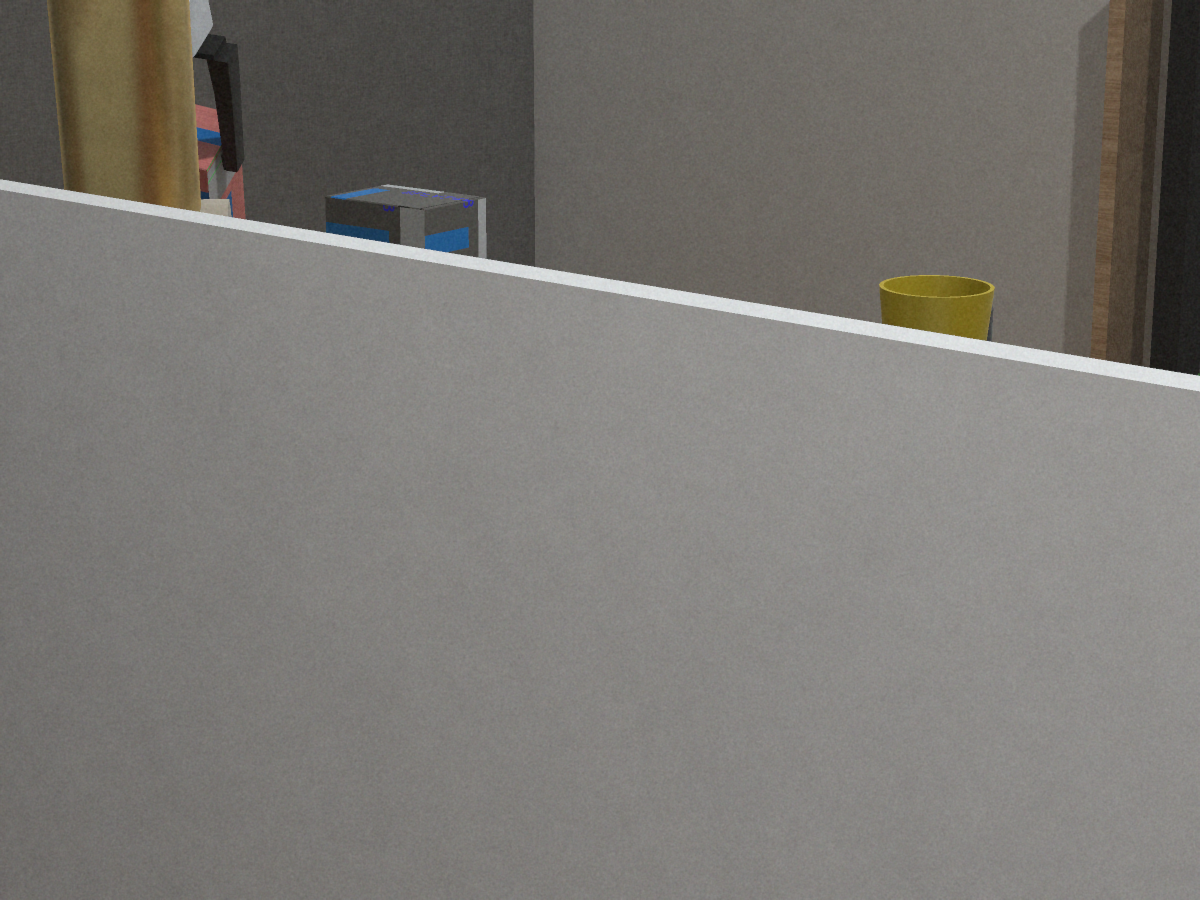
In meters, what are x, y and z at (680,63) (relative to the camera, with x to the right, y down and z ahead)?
(0.175, -0.841, 5.299)

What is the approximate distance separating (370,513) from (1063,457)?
35.0 cm

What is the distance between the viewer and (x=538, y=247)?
572.8 centimetres

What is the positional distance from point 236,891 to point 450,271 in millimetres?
359

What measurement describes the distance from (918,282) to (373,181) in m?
3.691

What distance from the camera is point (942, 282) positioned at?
175.8 cm

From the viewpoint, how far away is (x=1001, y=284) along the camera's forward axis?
4.804 meters

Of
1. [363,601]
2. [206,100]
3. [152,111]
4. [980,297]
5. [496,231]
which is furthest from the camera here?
[496,231]

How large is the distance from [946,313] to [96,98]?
62.7cm

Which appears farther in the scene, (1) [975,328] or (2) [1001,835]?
(1) [975,328]

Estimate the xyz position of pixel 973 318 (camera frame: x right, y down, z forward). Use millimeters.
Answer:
(260, -92, 1696)

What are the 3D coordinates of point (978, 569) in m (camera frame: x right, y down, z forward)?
(0.135, 0.043, 0.867)

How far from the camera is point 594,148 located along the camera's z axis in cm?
553.5

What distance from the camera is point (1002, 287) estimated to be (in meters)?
4.804

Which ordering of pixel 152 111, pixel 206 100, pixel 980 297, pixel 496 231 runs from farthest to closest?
pixel 496 231, pixel 206 100, pixel 980 297, pixel 152 111

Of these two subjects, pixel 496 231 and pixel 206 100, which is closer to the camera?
pixel 206 100

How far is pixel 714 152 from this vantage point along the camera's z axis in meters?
5.277

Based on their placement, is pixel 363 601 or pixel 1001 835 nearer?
pixel 1001 835

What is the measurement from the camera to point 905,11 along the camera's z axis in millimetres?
4845

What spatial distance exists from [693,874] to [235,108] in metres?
1.055

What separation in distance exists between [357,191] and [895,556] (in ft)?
2.914

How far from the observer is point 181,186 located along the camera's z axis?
1.397 metres

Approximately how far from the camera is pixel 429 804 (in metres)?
1.082
